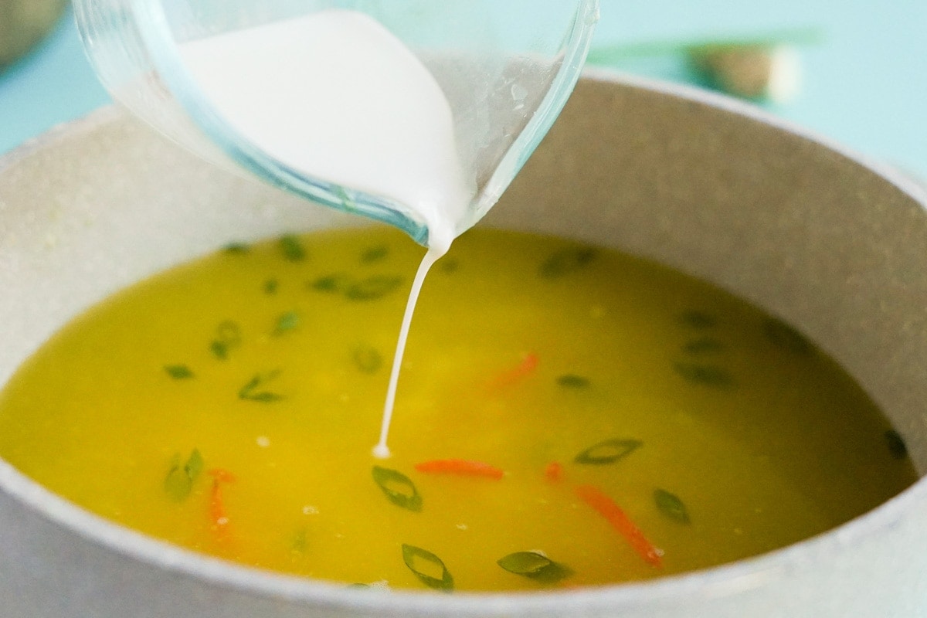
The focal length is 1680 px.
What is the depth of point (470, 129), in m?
0.43
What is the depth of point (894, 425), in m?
0.45
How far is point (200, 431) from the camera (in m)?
0.44
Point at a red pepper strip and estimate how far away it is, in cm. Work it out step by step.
Pixel: (620, 523)
Edge pixels: (580, 486), (662, 565)
Span in the image = √((662 − 580)² + (565 − 486)²) = 114 px
Physical span ≈ 2.8 cm
Distance from the camera = focal length × physical span ÷ span in the image = 1680 × 2.8 ÷ 114 = 41.3 cm
